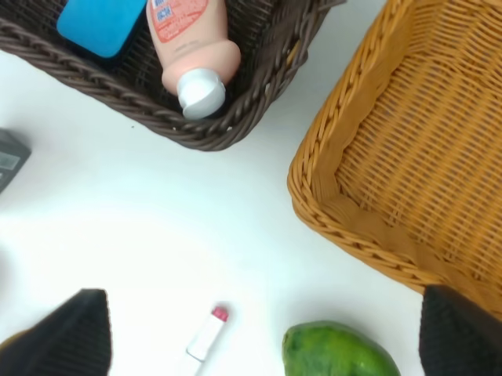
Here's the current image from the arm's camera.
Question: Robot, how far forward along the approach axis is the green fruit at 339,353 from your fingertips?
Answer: Around 0.137 m forward.

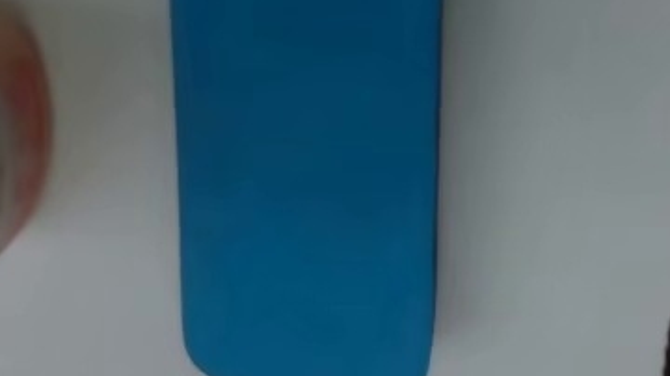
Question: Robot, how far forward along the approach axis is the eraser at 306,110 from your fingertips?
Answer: Around 0.095 m forward.

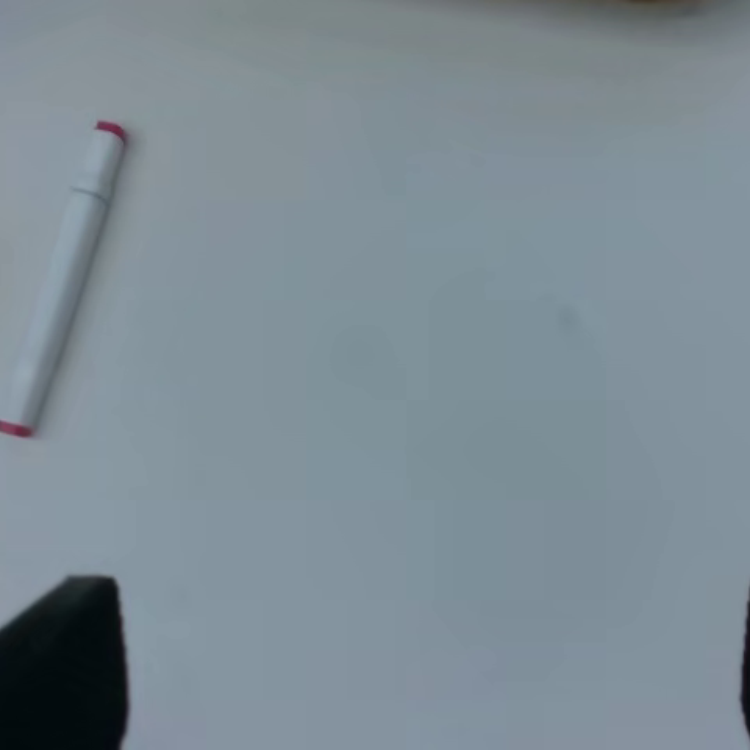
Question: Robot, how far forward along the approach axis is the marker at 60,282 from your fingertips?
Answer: Around 0.321 m forward.

